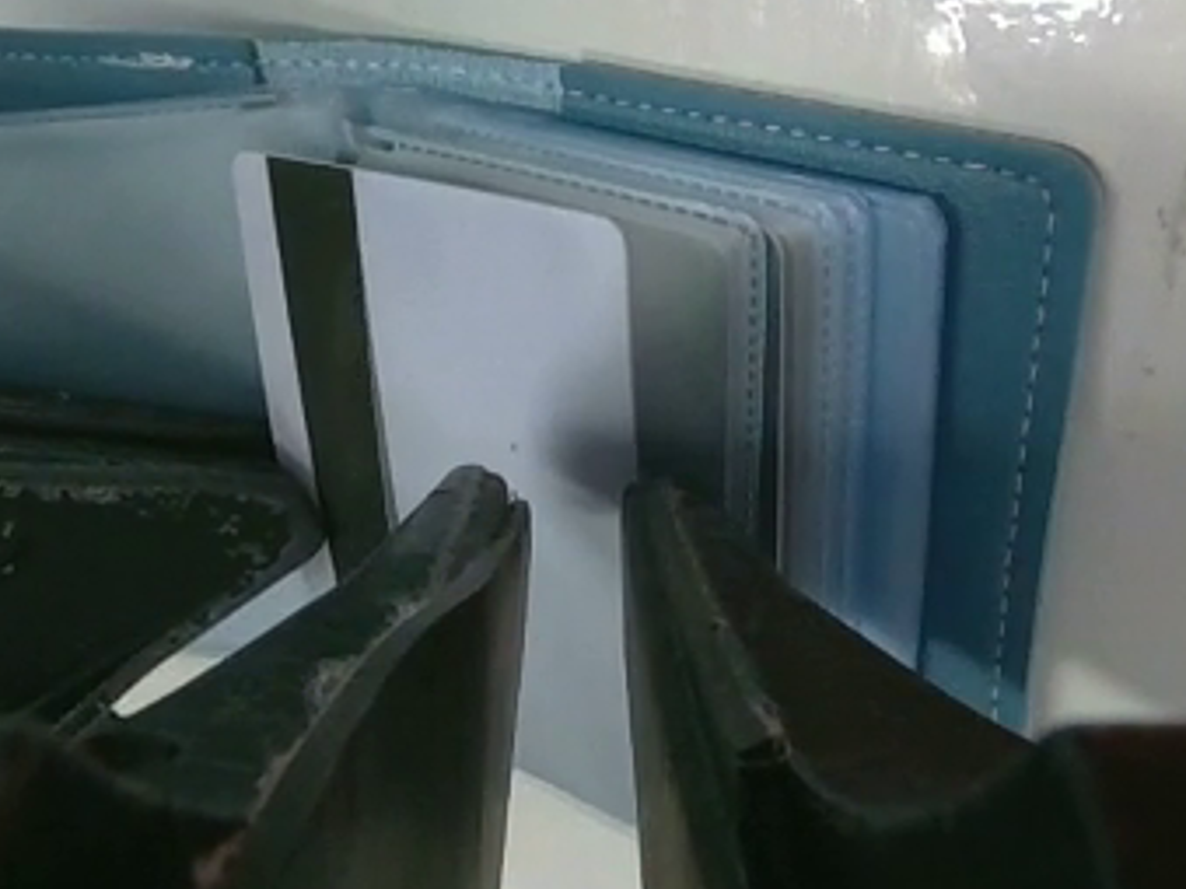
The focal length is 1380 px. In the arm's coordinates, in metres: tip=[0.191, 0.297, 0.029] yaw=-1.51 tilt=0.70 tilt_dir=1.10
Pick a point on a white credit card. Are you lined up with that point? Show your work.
White credit card: at (488, 348)
Where the gripper would land, going straight down: (616, 461)
Error right in the picture ≈ -0.017 m
Error up in the picture ≈ 0.009 m
Picture right, in the arm's axes = (cos(yaw), sin(yaw)) = (cos(-1.51), sin(-1.51)) = (0.061, -0.998)
Picture up, in the arm's axes = (-sin(yaw), cos(yaw)) = (0.998, 0.061)
Move = error right * picture right + error up * picture up = -0.017 * (0.061, -0.998) + 0.009 * (0.998, 0.061) = (0.008, 0.018) m
Goal = tip + move = (0.191, 0.297) + (0.008, 0.018) = (0.199, 0.315) m
Length of the move = sqrt(0.008^2 + 0.018^2) = 0.01970 m
Lined up (within 0.02 m)? 0.01970 < 0.02, so yes
